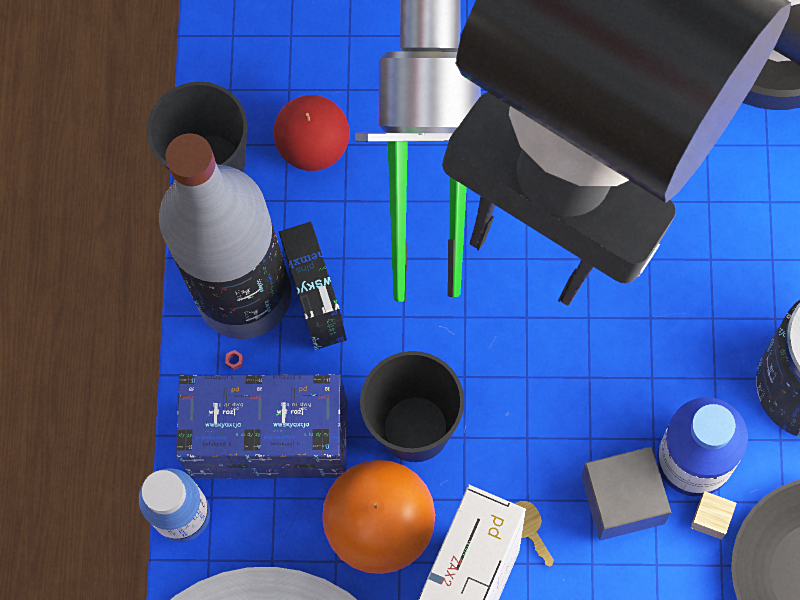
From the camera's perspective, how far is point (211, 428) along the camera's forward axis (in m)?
1.362

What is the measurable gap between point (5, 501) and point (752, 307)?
1.032 meters

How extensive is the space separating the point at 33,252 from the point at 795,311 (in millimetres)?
1170

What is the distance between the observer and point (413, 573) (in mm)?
1406

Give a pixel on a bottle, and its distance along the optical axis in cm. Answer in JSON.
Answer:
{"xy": [174, 505], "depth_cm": 133.5}

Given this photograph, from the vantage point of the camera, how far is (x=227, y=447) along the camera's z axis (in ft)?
4.452

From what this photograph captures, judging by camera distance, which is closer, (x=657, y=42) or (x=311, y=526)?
(x=657, y=42)

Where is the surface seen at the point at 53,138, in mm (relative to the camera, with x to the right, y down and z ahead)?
(-426, -198, 2276)

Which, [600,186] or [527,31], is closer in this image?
[527,31]

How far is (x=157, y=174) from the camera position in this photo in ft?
7.406

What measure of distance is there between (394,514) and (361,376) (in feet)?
0.485

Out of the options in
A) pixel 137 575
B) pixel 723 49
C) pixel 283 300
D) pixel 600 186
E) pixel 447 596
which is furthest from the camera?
pixel 137 575

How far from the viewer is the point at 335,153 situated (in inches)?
57.86

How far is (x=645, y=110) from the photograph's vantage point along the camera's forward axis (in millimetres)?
809

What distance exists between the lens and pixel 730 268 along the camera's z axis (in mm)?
1468

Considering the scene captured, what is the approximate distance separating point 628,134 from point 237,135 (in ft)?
2.316

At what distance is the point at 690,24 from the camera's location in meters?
0.802

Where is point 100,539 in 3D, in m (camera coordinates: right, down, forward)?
(-0.344, 0.275, 2.129)
